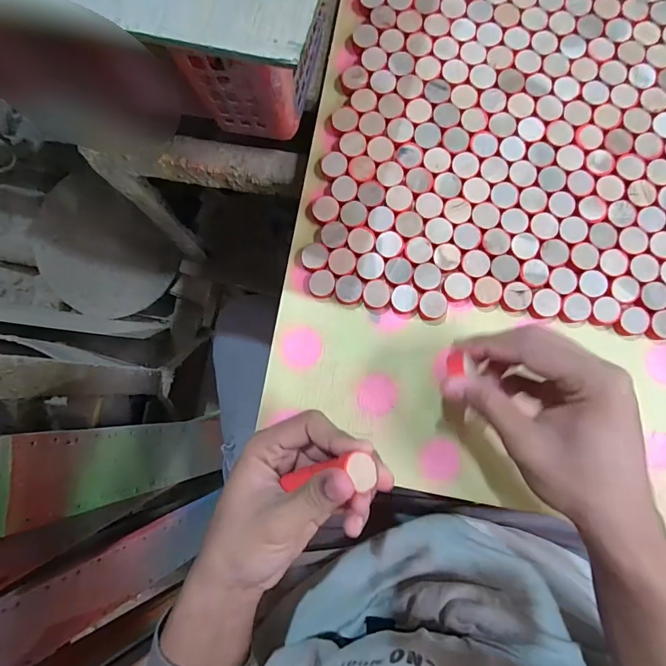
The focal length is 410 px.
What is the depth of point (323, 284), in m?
0.33
